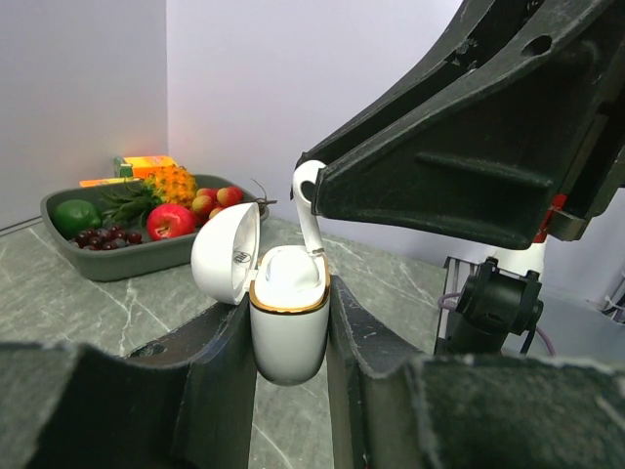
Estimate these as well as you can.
how far away is the surface at (34, 92) from the camera in this shot
653 mm.

From the camera, how far is the surface at (397, 184)?
122 mm.

Which has the larger depth value, the surface at (515, 58) or the surface at (200, 397)?
The surface at (515, 58).

Depth of the surface at (352, 141) from the viewer?
133 mm.

Range to the surface at (157, 173)?
728 mm.

